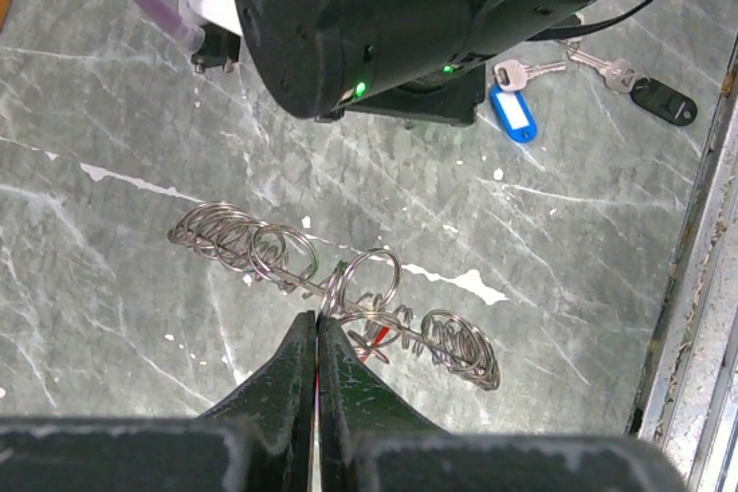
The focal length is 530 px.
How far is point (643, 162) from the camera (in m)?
0.373
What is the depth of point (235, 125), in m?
0.390
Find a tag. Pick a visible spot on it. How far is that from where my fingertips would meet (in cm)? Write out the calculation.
Where the fingertips would meet: at (327, 327), depth ≈ 14.9 cm
Tag: at (510, 106), depth ≈ 37.5 cm
Forward = object depth - fingertip depth = 37.5 - 14.9 = 22.6 cm
Right of the fingertips ≈ 13.3 cm
Down from the fingertips ≈ -13.0 cm
Distance = sqrt(forward^2 + right^2 + down^2) = sqrt(22.6^2 + 13.3^2 + (-13.0)^2) = 29.3 cm
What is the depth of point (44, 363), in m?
0.383
